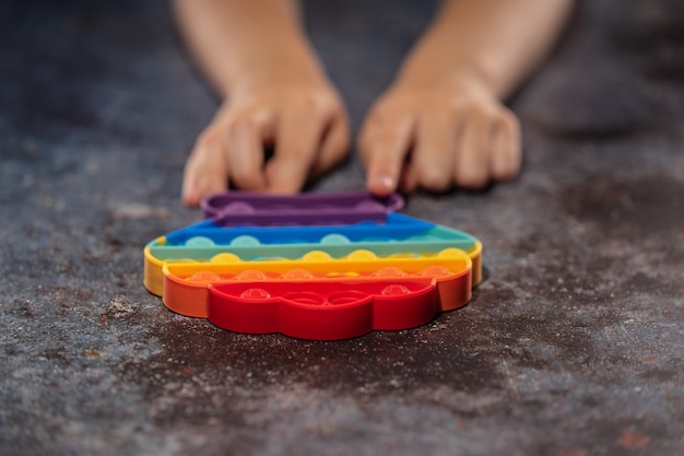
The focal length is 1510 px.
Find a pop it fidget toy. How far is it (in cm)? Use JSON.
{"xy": [311, 267], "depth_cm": 56.4}
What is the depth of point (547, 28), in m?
0.82
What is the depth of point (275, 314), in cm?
53.6
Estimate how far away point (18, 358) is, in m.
0.52
